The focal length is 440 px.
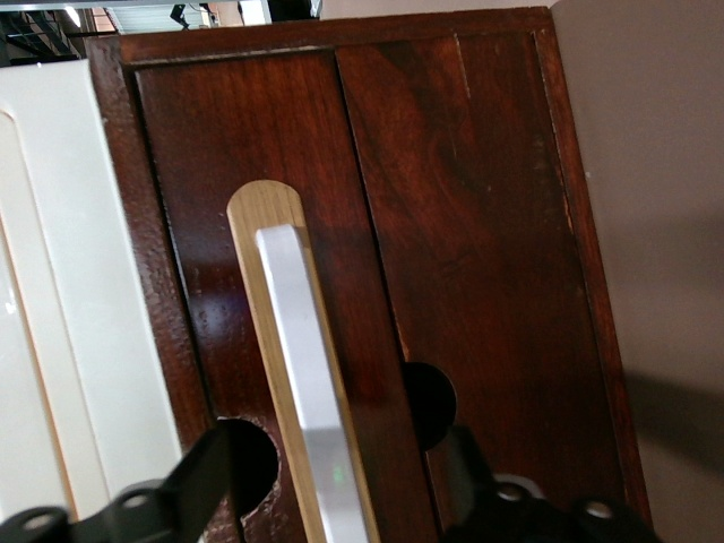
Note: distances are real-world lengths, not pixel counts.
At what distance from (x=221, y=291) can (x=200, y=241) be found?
0.067 ft

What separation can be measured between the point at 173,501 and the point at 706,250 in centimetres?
19.2

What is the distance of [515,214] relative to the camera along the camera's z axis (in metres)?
0.20

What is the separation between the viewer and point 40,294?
156mm

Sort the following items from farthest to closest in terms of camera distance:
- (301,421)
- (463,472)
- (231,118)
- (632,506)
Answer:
1. (632,506)
2. (231,118)
3. (301,421)
4. (463,472)

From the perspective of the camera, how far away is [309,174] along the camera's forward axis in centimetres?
17.4

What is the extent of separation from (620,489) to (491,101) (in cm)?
19.5

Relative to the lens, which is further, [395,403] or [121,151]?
[395,403]

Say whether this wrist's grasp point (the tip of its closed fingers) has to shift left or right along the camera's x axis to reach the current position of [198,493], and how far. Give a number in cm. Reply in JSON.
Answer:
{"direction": "left", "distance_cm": 3.6}

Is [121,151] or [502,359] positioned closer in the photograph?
[121,151]

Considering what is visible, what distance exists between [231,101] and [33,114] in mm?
68

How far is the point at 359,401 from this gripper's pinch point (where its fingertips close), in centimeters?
1.9

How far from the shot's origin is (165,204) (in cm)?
16.3

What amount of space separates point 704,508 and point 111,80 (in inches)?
11.44

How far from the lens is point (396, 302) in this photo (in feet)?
0.60

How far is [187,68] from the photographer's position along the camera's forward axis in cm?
16.3

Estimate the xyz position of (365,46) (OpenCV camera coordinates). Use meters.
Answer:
(0.000, -0.094, 0.178)

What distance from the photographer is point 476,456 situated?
0.13 meters

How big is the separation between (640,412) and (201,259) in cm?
20.9

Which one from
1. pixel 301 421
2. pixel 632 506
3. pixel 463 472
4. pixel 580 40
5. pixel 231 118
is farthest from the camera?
pixel 632 506

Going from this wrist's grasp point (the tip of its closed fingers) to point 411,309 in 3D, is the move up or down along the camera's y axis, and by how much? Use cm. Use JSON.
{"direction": "up", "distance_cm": 3.9}

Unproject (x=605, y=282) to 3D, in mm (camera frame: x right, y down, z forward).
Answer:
(114, 2, 208)

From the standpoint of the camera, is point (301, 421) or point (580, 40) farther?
point (580, 40)

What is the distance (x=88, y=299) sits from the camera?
0.16 meters

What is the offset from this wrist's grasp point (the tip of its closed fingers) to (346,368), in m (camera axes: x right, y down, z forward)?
(0.005, -0.016, 0.014)

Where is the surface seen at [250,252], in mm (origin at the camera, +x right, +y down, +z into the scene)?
(-43, -9, 165)

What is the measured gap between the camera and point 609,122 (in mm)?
185
